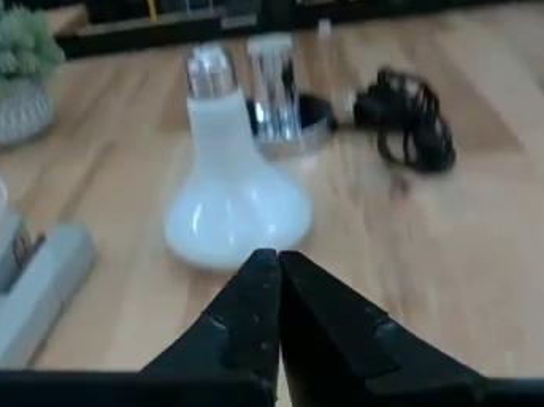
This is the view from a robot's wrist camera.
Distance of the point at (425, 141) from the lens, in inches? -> 14.7 in.
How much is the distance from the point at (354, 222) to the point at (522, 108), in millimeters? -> About 203 mm, straight-line.
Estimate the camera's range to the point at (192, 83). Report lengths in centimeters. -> Depth: 27.2 cm.
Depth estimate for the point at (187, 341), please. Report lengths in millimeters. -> The point at (187, 341) sits about 67 mm away.
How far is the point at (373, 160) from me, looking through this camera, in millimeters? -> Close to 397 mm.
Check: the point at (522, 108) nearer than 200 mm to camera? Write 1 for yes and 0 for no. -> 0
